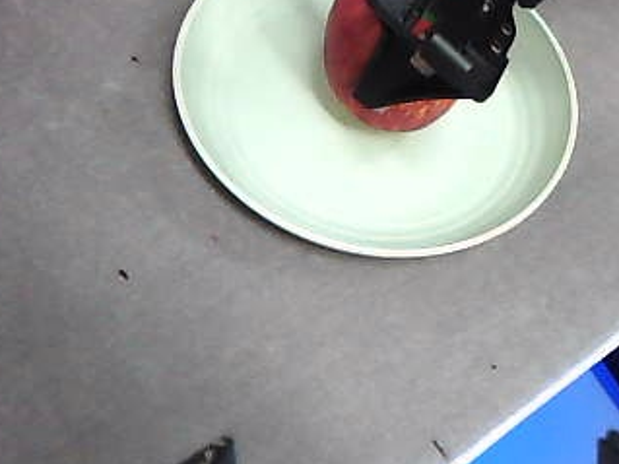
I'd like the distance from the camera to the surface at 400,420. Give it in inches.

14.9 inches.

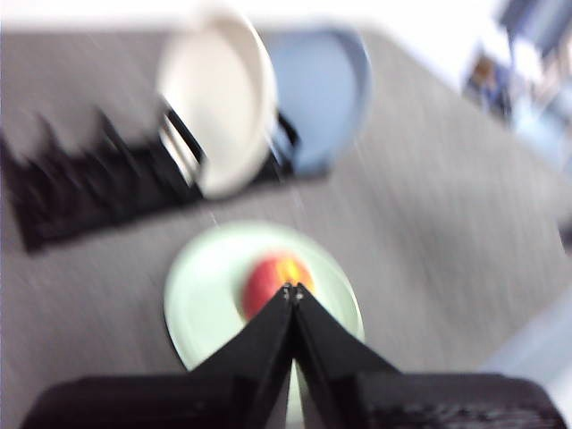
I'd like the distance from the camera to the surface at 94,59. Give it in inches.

26.1 inches.

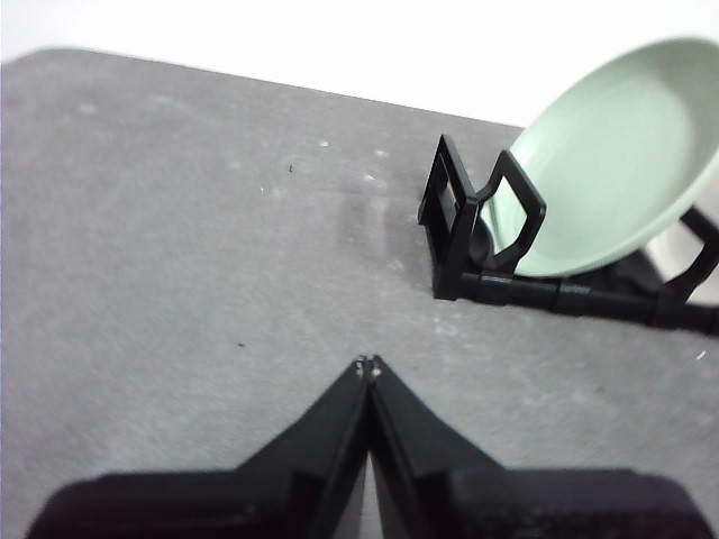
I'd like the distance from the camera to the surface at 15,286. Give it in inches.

11.6 inches.

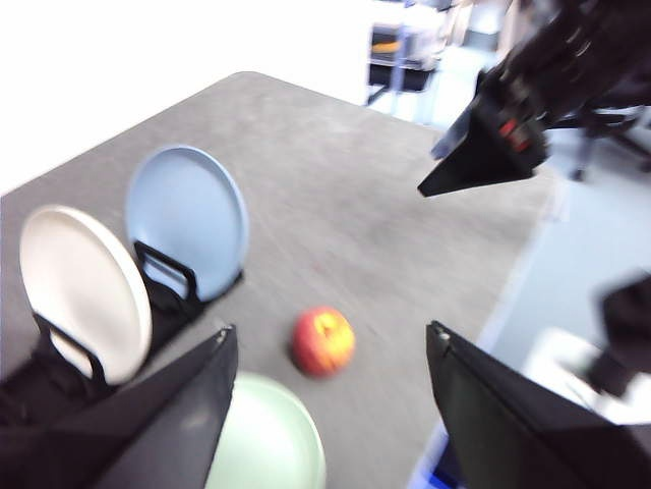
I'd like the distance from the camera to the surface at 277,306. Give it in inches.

24.7 inches.

